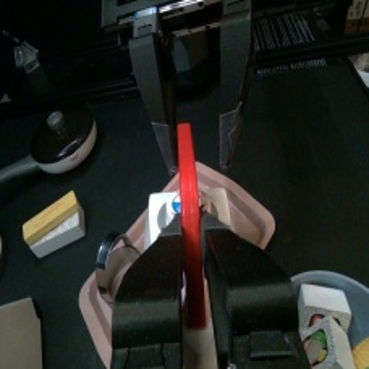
Could you estimate how far the yellow block at pixel (x=53, y=221) is from the camera? No need to be exact. Tell me briefly. Answer: It's about 35 cm away.
the depth at the surface at (x=86, y=264)? No need to be exact. Tell me briefly. Answer: It's roughly 34 cm from the lens.
As seen in the photo, which lies farther from the camera: the surface at (x=31, y=227) or the pan at pixel (x=58, y=132)? Tell me briefly. Answer: The pan at pixel (x=58, y=132) is further.
Can you tell me whether the surface at (x=204, y=147) or the surface at (x=94, y=251) is closer to the camera? Tell me briefly. Answer: The nearer one is the surface at (x=94, y=251).
Compare the depth of the surface at (x=107, y=88) and the surface at (x=297, y=138). Which is farther? Tell me briefly. Answer: Farther: the surface at (x=107, y=88)
How much distance separates the camera from the surface at (x=267, y=199)? No need to be exact. Tell me briefly. Answer: Roughly 34 cm from the viewpoint.
